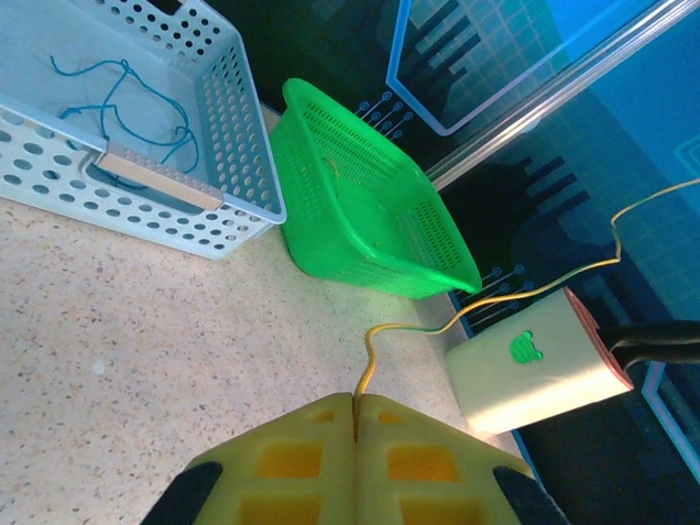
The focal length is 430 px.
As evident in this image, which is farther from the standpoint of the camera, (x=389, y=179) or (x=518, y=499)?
(x=389, y=179)

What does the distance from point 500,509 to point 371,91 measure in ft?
2.441

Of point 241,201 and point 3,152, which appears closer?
point 3,152

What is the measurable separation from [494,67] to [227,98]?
1.715 feet

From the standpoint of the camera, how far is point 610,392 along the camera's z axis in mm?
551

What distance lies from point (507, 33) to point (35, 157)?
717mm

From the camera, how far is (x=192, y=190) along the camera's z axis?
0.280 m

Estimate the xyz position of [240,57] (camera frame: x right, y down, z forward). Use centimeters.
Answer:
(-11.9, -22.2, 46.2)

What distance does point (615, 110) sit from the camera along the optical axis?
2.523 feet

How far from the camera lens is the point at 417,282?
55.8 centimetres

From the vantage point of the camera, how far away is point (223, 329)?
350 mm

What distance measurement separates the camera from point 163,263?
33.8 centimetres

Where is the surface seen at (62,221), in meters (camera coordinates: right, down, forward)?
(-0.196, -0.028, 0.289)

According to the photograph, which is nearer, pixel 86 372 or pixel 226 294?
pixel 86 372

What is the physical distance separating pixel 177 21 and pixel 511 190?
66.2 centimetres

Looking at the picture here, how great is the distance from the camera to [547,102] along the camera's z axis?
0.827m

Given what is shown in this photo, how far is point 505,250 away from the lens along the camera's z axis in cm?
84.5
